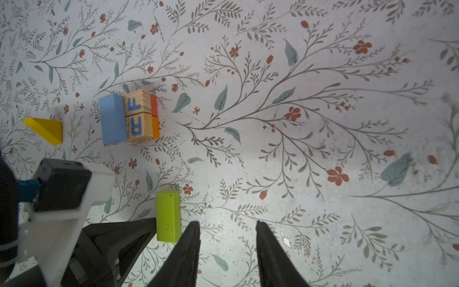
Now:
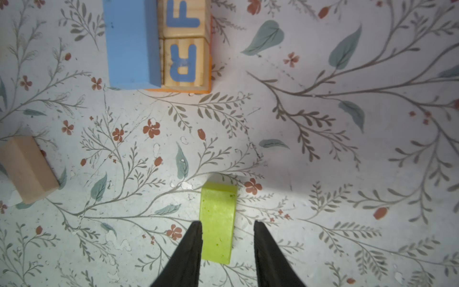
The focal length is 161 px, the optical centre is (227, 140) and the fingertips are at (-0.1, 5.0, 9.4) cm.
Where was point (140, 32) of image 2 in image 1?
[113, 118]
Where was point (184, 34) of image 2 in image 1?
[135, 112]
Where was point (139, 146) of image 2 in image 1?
[127, 175]
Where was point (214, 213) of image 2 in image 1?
[163, 208]
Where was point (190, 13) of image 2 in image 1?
[137, 103]
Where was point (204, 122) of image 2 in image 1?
[158, 154]
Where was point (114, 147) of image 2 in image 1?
[115, 178]
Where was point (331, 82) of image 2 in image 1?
[218, 118]
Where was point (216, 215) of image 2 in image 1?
[164, 209]
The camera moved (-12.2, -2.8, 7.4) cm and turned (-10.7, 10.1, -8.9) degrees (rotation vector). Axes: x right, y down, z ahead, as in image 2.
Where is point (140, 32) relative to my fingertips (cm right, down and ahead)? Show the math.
In image 1: (113, 118)
Lens distortion: small
Without the rotation = (113, 118) rotated by (10.7, -10.1, 8.9) degrees = (63, 55)
Shift in x = 63 - 140 = -77 px
Pixels from centre = 63 - 227 = -164 px
Depth = (focal length * move right - pixels from centre * move ahead) / shift = (161 * (-12.2) - (-164) * 7.4) / (-77) = (-1964.2 - (-1213.6)) / (-77) = -750.6 / (-77) = 9.7 cm
Right of the camera: about -5.3 cm
Down from the camera: about -6.1 cm
From the fingertips = (right, down, depth) - fingertips = (-5.3, -6.1, 9.7) - (-0.1, 5.0, 9.4) = (-5.2, -11.1, 0.3) cm
Between the fingers? no
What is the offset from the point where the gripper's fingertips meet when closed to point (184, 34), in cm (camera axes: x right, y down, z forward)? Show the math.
In image 1: (135, 112)
Lens distortion: small
Without the rotation = (135, 112) rotated by (10.7, -10.1, 8.9) degrees = (94, 54)
Shift in x = 94 - 184 = -90 px
Pixels from centre = 94 - 227 = -133 px
Depth = (focal length * move right - pixels from centre * move ahead) / shift = (161 * (-12.2) - (-133) * 7.4) / (-90) = (-1964.2 - (-984.2)) / (-90) = -980 / (-90) = 10.9 cm
Right of the camera: about -2.9 cm
Down from the camera: about -6.8 cm
From the fingertips = (right, down, depth) - fingertips = (-2.9, -6.8, 10.9) - (-0.1, 5.0, 9.4) = (-2.8, -11.8, 1.5) cm
Between the fingers? no
